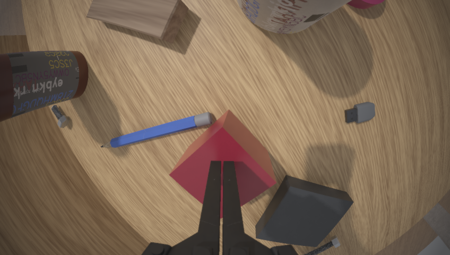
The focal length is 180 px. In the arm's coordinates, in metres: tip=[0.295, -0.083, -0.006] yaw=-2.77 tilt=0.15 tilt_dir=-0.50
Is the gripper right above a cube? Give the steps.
Cube: at (226, 149)
Going straight down, the gripper lands at: (223, 166)
Offset right in the picture ≈ 0.002 m
Offset up in the picture ≈ 0.012 m
Picture right, in the arm's axes = (cos(yaw), sin(yaw)) = (cos(-2.77), sin(-2.77)) = (-0.932, -0.363)
Picture up, in the arm's axes = (-sin(yaw), cos(yaw)) = (0.363, -0.932)
Move = offset right × picture right + offset up × picture up = 0.002 × (-0.932, -0.363) + 0.012 × (0.363, -0.932) = (0.002, -0.012) m
Target = tip + move = (0.295, -0.083) + (0.002, -0.012) = (0.297, -0.095) m
Distance to move = √(0.002² + (-0.012)²) = 0.012 m
Lined up (within 0.02 m)? 0.012 < 0.02, so yes
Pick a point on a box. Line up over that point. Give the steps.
Box: at (302, 213)
Going straight down, the gripper lands at: (223, 166)
Offset right in the picture ≈ 0.078 m
Offset up in the picture ≈ -0.070 m
Picture right, in the arm's axes = (cos(yaw), sin(yaw)) = (cos(-2.77), sin(-2.77)) = (-0.932, -0.363)
Picture up, in the arm's axes = (-sin(yaw), cos(yaw)) = (0.363, -0.932)
Move = offset right × picture right + offset up × picture up = 0.078 × (-0.932, -0.363) + (-0.070) × (0.363, -0.932) = (-0.098, 0.037) m
Target = tip + move = (0.295, -0.083) + (-0.098, 0.037) = (0.197, -0.046) m
Distance to move = √((-0.098)² + 0.037²) = 0.105 m
Lined up before the move (within 0.02 m)? 0.105 ≥ 0.02, so no
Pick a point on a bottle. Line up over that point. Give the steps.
Bottle: at (40, 80)
Going straight down, the gripper lands at: (223, 166)
Offset right in the picture ≈ -0.160 m
Offset up in the picture ≈ 0.065 m
Picture right, in the arm's axes = (cos(yaw), sin(yaw)) = (cos(-2.77), sin(-2.77)) = (-0.932, -0.363)
Picture up, in the arm's axes = (-sin(yaw), cos(yaw)) = (0.363, -0.932)
Move = offset right × picture right + offset up × picture up = -0.160 × (-0.932, -0.363) + 0.065 × (0.363, -0.932) = (0.173, -0.003) m
Target = tip + move = (0.295, -0.083) + (0.173, -0.003) = (0.468, -0.086) m
Distance to move = √(0.173² + (-0.003)²) = 0.173 m
Lined up before the move (within 0.02 m)? 0.173 ≥ 0.02, so no
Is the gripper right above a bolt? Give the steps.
Bolt: at (325, 246)
Going straight down, the gripper lands at: (223, 166)
Offset right in the picture ≈ 0.143 m
Offset up in the picture ≈ -0.154 m
Picture right, in the arm's axes = (cos(yaw), sin(yaw)) = (cos(-2.77), sin(-2.77)) = (-0.932, -0.363)
Picture up, in the arm's axes = (-sin(yaw), cos(yaw)) = (0.363, -0.932)
Move = offset right × picture right + offset up × picture up = 0.143 × (-0.932, -0.363) + (-0.154) × (0.363, -0.932) = (-0.189, 0.092) m
Target = tip + move = (0.295, -0.083) + (-0.189, 0.092) = (0.106, 0.009) m
Distance to move = √((-0.189)² + 0.092²) = 0.210 m
Lined up (within 0.02 m)? 0.210 ≥ 0.02, so no
